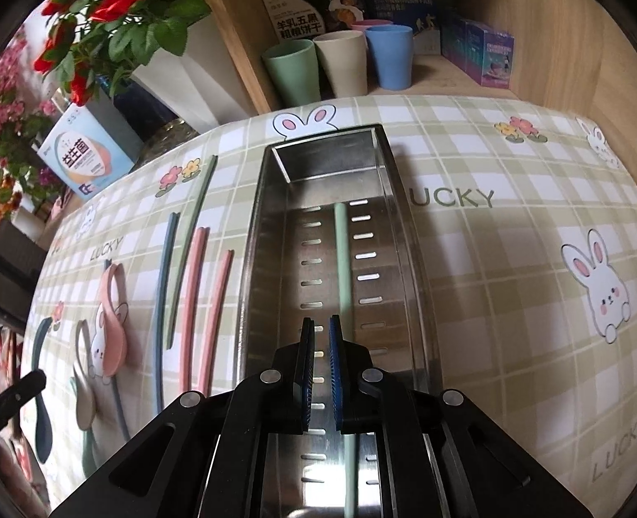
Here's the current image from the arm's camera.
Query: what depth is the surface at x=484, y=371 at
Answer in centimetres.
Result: 11.4 cm
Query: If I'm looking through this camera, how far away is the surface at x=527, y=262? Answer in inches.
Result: 5.4 in
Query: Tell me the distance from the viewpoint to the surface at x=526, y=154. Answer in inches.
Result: 7.2 in
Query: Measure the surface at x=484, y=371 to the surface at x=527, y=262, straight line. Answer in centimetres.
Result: 8.4 cm
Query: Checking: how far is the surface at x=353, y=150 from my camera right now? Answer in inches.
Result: 7.8 in
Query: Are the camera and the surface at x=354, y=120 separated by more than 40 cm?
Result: No
